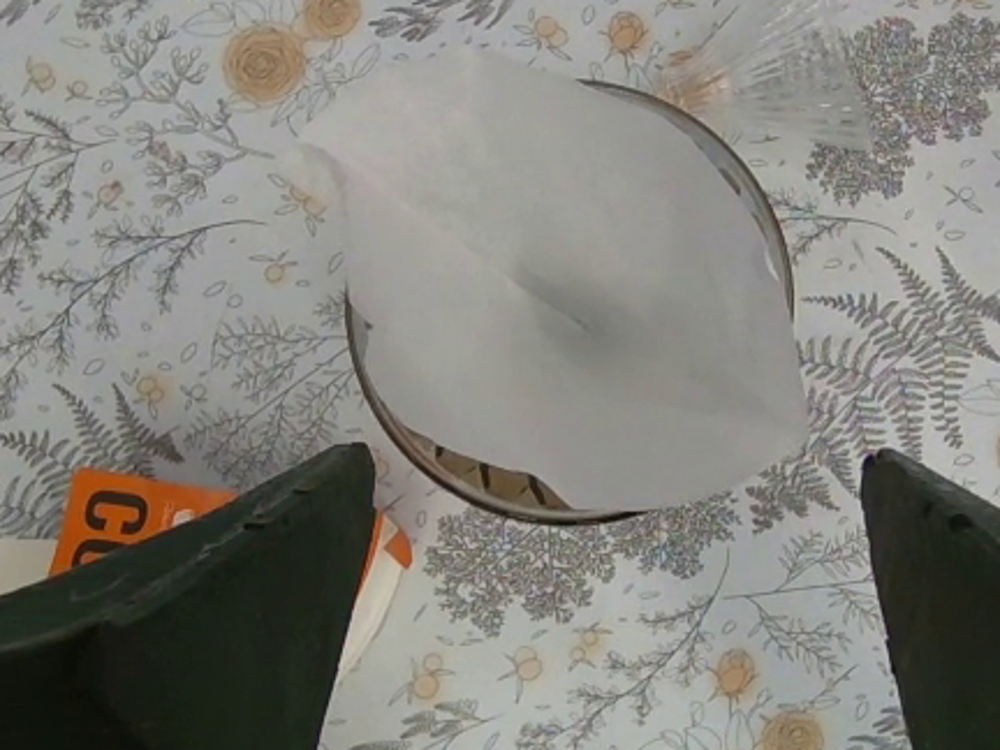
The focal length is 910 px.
How wide is the white paper filter at [565, 288] where the fingers would close on it? (in meters) Tell me briefly.
Answer: The white paper filter at [565, 288] has a width of 0.085m.
Work out how far the white paper filter at [565, 288] is from the orange label at [114, 508]. (in meters) Answer in a sentence.
Answer: The white paper filter at [565, 288] and the orange label at [114, 508] sit about 0.268m from each other.
Out of the orange label at [114, 508] and the white paper filter at [565, 288], which is closer in? Answer in a sentence.
Answer: The nearer to the camera, of the orange label at [114, 508] and the white paper filter at [565, 288], is the white paper filter.
